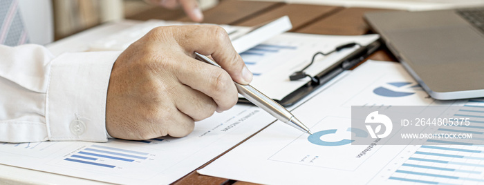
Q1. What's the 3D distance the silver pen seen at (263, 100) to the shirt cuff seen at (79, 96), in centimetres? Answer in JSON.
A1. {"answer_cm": 14.8}

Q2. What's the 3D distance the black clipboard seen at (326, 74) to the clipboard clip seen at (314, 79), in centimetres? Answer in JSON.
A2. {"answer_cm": 1.8}

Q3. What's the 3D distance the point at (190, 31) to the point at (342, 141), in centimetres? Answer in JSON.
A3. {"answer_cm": 14.8}

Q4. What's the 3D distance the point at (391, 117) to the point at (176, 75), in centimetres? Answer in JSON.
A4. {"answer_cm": 17.2}

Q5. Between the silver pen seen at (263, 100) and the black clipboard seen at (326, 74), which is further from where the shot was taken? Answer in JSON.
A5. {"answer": "black clipboard"}

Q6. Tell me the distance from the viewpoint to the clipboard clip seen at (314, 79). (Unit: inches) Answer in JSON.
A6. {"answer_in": 29.0}

